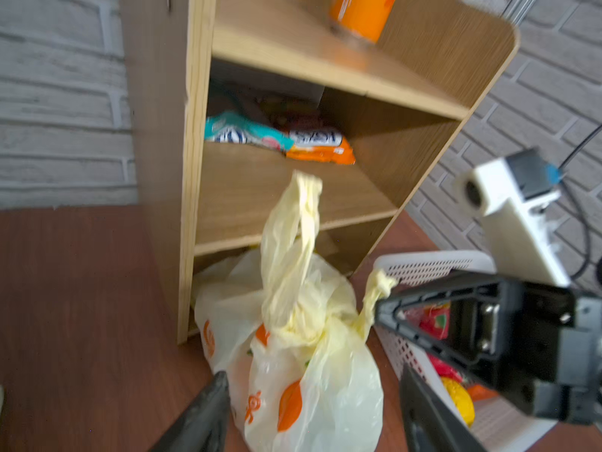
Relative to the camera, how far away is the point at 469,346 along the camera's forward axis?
0.507ft

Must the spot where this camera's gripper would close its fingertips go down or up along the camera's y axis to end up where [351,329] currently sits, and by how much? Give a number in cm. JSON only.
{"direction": "down", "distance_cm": 2.7}

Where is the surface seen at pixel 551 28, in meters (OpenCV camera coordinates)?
(0.523, -0.382, 0.511)

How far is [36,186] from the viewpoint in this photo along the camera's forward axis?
39.6 centimetres

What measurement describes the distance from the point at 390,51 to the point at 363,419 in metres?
0.43

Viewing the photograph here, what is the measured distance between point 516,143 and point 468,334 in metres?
0.62

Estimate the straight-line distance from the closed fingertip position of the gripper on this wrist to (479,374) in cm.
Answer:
12.4

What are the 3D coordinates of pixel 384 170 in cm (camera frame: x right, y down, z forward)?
(13.7, -8.2, 40.5)

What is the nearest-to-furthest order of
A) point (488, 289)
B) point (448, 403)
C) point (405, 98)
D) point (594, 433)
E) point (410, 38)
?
point (488, 289) → point (405, 98) → point (448, 403) → point (410, 38) → point (594, 433)

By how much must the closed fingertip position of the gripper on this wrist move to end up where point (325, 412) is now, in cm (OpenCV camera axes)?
(1.3, 6.8, 8.1)

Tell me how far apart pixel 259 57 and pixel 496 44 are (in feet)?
0.94

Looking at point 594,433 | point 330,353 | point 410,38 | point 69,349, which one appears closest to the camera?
point 330,353

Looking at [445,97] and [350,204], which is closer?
[445,97]

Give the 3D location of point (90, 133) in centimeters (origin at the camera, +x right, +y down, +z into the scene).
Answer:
(-29.7, -12.2, 38.6)

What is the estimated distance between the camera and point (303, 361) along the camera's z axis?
0.19 meters

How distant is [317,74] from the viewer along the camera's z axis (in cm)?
17.0

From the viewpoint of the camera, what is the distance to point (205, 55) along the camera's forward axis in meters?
0.13

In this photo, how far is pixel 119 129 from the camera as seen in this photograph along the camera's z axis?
397 mm

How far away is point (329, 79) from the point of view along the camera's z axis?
0.18 metres

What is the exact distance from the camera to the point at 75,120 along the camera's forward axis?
36.8 centimetres

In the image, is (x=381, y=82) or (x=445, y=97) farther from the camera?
(x=445, y=97)

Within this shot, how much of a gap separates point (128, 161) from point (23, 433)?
33.3 cm

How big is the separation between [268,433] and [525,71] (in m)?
0.79

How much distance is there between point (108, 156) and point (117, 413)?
33.3 centimetres

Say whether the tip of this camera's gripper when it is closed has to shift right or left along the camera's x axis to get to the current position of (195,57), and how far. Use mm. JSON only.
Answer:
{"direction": "left", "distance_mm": 57}

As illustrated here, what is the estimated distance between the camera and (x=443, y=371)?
353mm

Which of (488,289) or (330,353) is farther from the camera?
(330,353)
